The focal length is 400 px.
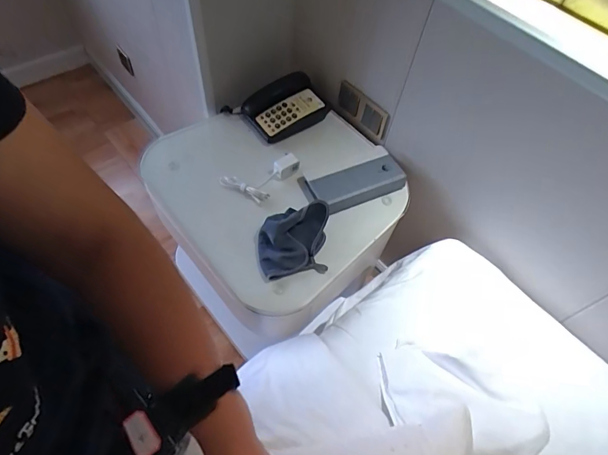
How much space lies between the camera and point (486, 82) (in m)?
0.881

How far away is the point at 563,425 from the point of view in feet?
2.502

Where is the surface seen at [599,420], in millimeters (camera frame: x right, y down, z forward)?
(574, 376, 778)

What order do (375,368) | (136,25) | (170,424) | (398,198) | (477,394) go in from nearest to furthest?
(170,424) < (477,394) < (375,368) < (398,198) < (136,25)

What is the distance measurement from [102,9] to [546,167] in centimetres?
140.8

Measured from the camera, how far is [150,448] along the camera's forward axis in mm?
339

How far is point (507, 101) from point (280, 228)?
1.917ft

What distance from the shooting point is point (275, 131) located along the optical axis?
107.3 cm

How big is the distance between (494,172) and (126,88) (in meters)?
1.594

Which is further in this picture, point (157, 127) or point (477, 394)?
point (157, 127)

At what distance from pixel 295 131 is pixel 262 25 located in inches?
11.38

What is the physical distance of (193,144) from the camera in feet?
3.596

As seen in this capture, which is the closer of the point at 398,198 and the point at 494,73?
the point at 494,73

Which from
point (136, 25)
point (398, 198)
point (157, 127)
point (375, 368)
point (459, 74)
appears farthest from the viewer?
point (157, 127)

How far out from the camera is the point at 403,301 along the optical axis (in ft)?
2.965

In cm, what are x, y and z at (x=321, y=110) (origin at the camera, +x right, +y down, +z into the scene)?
(4.9, -31.9, 108.9)

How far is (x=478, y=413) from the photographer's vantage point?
70.7 cm

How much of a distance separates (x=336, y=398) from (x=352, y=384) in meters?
0.047

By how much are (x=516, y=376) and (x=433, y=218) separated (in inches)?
20.39

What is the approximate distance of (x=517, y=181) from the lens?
98.7 cm

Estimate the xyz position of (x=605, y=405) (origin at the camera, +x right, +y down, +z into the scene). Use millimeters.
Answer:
(602, 356, 798)

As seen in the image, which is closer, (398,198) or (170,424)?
(170,424)

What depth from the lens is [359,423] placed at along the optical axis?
711mm
